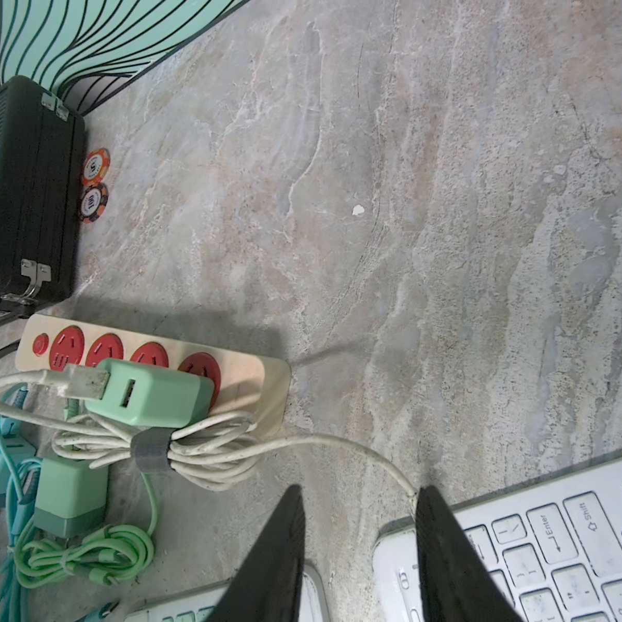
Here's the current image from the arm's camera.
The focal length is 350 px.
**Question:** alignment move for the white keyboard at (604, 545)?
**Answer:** 109 mm right, 69 mm down

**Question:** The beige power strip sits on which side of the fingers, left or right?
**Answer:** left

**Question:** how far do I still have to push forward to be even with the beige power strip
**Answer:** 170 mm

